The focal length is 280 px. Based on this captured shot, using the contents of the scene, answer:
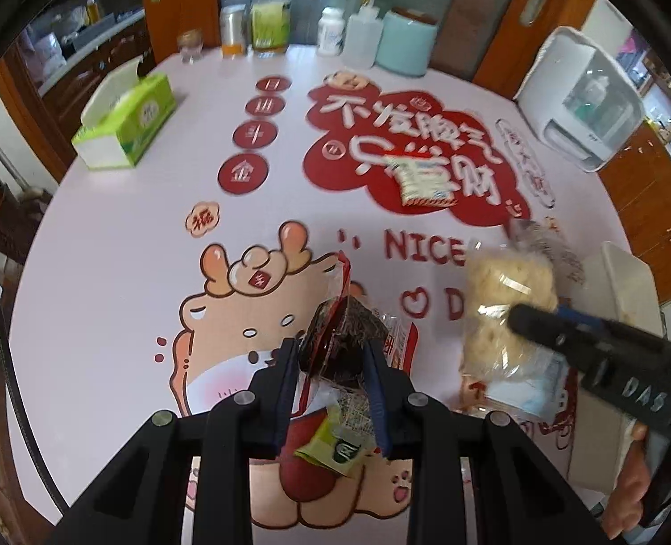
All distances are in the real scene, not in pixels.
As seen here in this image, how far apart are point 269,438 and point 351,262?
0.635 feet

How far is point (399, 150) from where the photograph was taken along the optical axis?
0.316m

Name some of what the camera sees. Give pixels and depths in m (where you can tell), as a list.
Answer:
- white appliance (583, 97)
- printed tablecloth (105, 288): 0.199 m
- dark snack packet (342, 328): 0.113 m
- green packet (333, 444): 0.168 m
- tissue box (128, 123): 0.215 m

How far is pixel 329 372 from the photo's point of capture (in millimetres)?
110

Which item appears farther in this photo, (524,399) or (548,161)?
(548,161)

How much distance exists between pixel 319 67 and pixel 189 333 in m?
0.464

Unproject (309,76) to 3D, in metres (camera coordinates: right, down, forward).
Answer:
(-0.039, -0.323, 0.368)

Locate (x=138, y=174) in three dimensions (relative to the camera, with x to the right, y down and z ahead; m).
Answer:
(-0.236, -0.120, 0.253)

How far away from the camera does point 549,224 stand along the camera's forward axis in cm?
32.1

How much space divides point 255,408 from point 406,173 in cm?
27.4

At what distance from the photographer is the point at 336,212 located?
0.264m

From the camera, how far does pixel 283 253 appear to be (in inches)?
9.40

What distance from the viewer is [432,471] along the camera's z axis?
0.152 feet

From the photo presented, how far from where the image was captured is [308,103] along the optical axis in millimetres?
334

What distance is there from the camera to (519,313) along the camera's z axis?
0.126 meters

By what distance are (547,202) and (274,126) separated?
43.1cm

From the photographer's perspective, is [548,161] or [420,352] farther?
[548,161]

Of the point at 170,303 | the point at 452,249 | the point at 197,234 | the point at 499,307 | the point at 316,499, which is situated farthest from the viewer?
the point at 452,249
